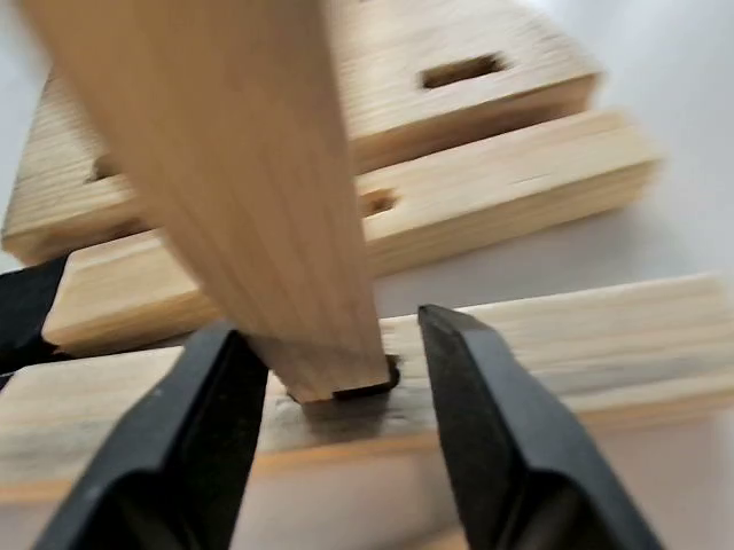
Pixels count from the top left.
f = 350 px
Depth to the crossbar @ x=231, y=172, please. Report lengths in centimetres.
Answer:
Approximately 5 centimetres.
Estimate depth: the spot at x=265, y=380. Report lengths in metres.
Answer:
Approximately 0.09 metres.
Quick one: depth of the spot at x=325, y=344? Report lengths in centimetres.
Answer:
Approximately 8 centimetres.
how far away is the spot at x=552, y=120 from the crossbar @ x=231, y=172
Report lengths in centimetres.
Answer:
Approximately 16 centimetres.
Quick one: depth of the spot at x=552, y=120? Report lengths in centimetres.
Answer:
Approximately 15 centimetres.
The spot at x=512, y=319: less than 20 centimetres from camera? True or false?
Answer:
True.
